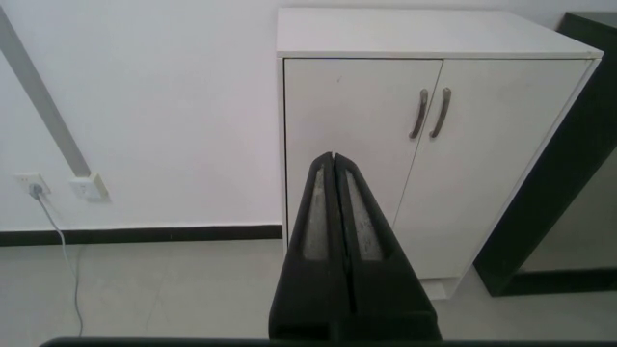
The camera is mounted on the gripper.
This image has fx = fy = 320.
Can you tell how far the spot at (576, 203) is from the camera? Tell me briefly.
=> I'd say 66.3 cm.
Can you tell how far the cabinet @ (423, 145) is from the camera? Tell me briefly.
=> It's roughly 54.2 cm from the lens.
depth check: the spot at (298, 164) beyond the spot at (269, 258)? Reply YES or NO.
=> NO
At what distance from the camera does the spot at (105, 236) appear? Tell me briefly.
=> Maybe 99.3 cm.
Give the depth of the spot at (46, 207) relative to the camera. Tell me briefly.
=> Roughly 91.5 cm.
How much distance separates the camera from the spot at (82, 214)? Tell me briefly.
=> Approximately 94.0 cm.
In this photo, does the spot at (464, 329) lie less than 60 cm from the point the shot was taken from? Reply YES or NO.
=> NO
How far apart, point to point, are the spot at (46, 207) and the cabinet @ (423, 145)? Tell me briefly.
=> The distance is about 104.4 cm.
